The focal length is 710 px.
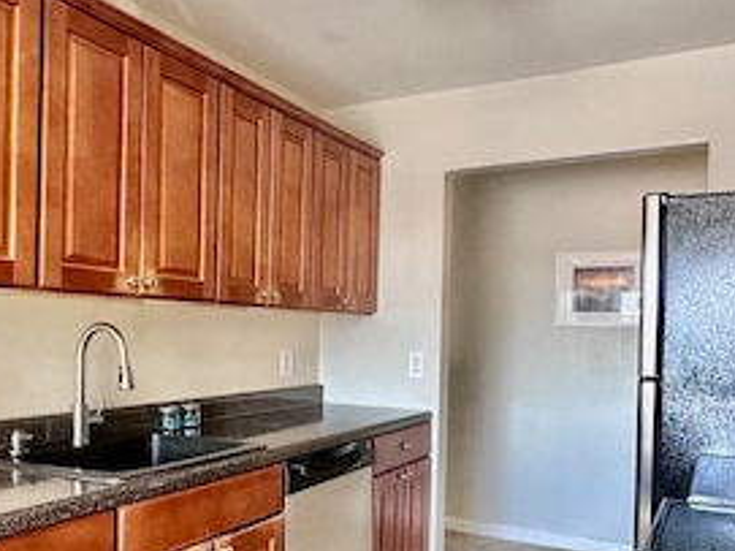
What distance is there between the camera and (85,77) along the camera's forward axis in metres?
1.91

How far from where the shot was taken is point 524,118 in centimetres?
318

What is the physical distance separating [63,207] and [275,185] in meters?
0.98

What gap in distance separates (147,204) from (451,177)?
1647mm

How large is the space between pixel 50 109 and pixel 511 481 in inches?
134

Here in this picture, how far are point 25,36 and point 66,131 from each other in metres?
0.23

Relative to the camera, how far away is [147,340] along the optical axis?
2567 mm

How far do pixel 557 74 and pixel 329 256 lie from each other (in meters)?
1.23

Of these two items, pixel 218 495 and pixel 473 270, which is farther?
pixel 473 270

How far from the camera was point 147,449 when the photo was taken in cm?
236

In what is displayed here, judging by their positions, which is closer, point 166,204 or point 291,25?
point 166,204

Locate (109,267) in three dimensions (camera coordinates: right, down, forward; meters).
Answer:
(-0.72, -0.01, 1.97)

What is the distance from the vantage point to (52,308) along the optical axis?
2200 mm

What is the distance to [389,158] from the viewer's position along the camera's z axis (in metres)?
3.49

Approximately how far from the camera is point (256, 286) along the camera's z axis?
2.59m

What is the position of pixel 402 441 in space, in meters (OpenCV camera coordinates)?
(0.14, 0.71, 2.94)

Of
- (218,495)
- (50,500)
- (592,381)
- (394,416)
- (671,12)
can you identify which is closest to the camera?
(50,500)

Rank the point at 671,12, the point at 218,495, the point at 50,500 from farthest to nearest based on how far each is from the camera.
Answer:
the point at 671,12 → the point at 218,495 → the point at 50,500

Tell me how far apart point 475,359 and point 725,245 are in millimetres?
2603

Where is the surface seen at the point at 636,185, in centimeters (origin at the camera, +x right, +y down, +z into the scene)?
(146, -46, 400)

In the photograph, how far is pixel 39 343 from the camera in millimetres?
2156

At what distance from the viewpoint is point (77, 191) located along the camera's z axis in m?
1.88

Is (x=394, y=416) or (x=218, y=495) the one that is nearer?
(x=218, y=495)
